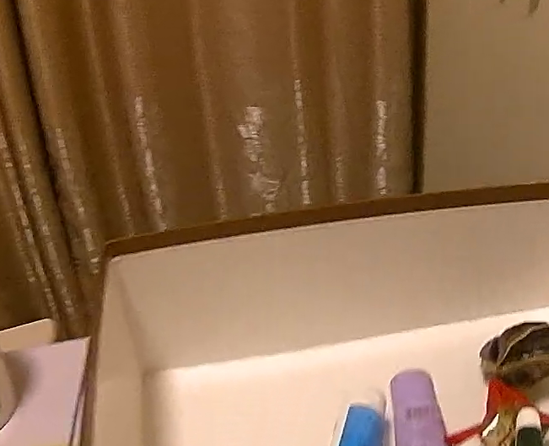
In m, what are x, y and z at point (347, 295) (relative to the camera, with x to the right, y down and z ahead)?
(0.051, 0.050, 0.436)

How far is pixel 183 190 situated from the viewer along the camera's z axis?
1.413 metres

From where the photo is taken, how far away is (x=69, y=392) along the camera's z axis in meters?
0.441

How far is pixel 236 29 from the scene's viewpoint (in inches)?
49.49

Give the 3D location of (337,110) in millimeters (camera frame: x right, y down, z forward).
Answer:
(134, -249, 1362)

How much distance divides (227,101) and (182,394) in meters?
0.990

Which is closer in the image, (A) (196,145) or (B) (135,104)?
(B) (135,104)

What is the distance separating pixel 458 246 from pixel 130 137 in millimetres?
1019

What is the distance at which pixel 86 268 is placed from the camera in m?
1.413

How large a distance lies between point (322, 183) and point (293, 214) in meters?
1.056

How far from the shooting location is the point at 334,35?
50.45 inches

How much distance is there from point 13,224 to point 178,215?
0.386 m

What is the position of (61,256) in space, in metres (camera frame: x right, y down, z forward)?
(-0.484, 0.063, 1.373)

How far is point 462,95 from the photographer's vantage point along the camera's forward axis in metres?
1.139

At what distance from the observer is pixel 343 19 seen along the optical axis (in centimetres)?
126.0

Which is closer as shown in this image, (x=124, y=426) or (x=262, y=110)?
(x=124, y=426)

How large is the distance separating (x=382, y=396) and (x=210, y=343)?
12.7cm

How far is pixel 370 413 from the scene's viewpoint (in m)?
0.345

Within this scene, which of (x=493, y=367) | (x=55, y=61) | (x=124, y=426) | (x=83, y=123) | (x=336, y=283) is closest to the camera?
(x=124, y=426)

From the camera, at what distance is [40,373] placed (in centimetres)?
46.1

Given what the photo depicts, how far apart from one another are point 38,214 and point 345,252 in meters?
1.051

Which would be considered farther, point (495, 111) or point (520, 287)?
point (495, 111)

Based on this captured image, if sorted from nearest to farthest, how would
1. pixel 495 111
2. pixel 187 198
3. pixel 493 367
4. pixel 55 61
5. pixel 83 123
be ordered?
pixel 493 367, pixel 495 111, pixel 55 61, pixel 83 123, pixel 187 198
